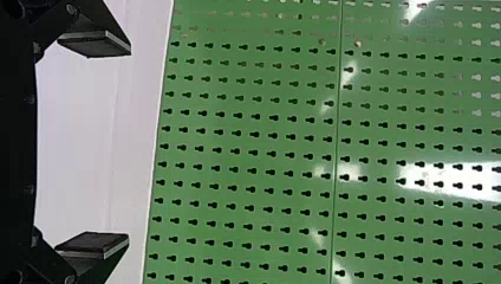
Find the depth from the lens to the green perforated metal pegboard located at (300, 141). 69.5 cm
